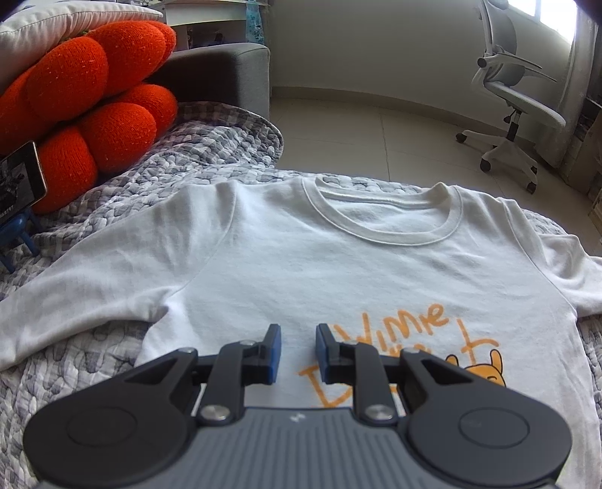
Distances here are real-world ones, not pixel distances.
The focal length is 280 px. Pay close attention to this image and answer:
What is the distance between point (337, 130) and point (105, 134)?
1.320 m

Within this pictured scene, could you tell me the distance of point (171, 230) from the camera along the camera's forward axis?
22.0cm

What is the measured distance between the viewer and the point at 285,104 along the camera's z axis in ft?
5.523

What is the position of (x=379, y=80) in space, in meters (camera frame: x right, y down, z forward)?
(0.569, -1.267, 1.562)

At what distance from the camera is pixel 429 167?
3.814 feet

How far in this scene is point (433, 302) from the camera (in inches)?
7.29

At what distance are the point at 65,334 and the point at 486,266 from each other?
13.76 inches

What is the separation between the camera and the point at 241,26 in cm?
111.1

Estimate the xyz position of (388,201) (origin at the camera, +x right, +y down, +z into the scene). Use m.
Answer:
(0.091, -0.063, 0.262)

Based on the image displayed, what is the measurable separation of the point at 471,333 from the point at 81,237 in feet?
1.183

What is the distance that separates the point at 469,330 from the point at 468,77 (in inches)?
81.25

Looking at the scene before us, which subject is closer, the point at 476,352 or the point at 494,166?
the point at 476,352

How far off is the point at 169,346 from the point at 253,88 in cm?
52.4

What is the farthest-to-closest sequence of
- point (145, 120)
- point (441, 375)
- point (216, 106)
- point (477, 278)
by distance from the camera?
1. point (216, 106)
2. point (145, 120)
3. point (477, 278)
4. point (441, 375)

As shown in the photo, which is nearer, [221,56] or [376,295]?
[376,295]

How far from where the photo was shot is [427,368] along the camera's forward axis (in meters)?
0.083

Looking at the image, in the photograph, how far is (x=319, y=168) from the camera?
1.120m

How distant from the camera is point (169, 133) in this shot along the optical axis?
1.422ft

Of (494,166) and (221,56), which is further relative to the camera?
(494,166)

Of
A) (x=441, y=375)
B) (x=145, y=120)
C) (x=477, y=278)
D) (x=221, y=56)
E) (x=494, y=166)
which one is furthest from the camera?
(x=494, y=166)

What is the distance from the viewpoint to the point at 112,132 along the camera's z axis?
0.291 metres

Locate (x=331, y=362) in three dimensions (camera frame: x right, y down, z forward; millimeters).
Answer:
(13, 37, 101)

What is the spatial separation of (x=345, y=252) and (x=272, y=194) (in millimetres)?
94
